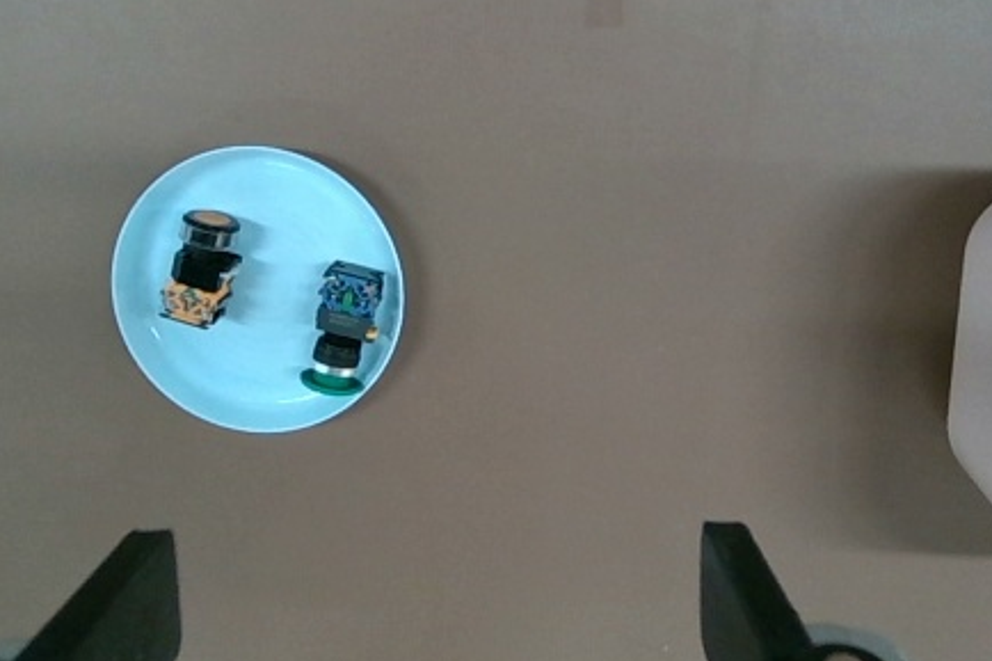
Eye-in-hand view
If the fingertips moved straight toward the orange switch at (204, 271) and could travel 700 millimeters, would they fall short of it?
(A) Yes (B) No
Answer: B
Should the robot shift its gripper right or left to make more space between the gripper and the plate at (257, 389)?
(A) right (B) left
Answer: A
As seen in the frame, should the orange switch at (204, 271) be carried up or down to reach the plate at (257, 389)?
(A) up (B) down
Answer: B
